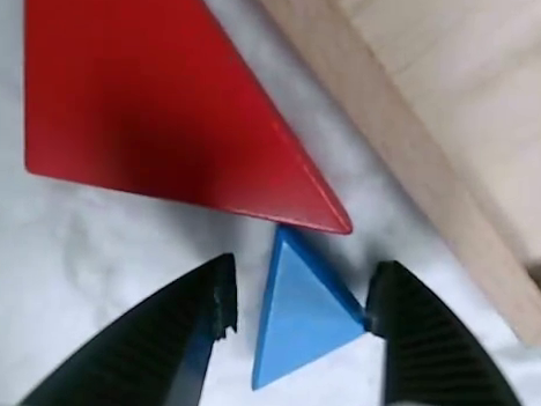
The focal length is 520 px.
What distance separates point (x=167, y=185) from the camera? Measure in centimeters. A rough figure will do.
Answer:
11
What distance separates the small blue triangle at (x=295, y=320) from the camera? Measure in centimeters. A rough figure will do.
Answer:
12
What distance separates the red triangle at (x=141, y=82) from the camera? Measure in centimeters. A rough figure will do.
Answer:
10
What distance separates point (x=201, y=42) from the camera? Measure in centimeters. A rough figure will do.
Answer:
9
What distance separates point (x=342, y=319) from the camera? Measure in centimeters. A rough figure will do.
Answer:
12
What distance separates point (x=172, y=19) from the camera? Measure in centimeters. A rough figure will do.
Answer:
9
